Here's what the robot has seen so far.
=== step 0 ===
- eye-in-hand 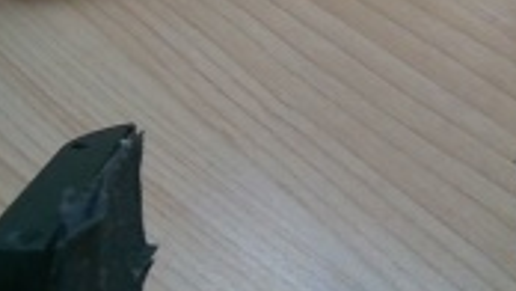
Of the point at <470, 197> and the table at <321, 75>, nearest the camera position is the point at <470, 197>.
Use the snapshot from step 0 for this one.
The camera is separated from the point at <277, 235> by fifteen centimetres.
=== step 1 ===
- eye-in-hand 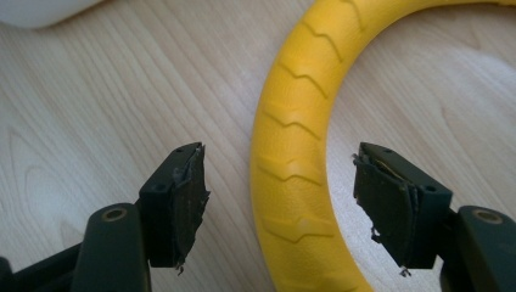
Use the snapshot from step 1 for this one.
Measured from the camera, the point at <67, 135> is seventeen centimetres away.
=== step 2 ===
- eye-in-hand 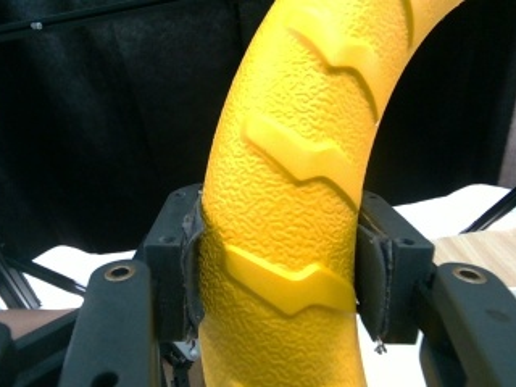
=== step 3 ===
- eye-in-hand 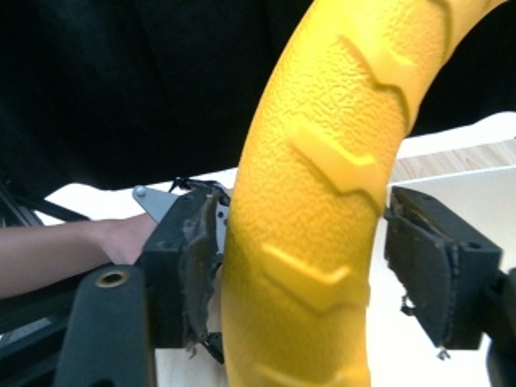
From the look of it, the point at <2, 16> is one hundred one centimetres from the camera.
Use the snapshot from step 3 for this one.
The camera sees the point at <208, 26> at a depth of one hundred three centimetres.
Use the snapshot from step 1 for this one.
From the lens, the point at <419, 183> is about seven centimetres away.
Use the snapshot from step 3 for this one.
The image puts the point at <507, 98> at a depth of one hundred twenty-seven centimetres.
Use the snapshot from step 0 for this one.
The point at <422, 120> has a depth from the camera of seventeen centimetres.
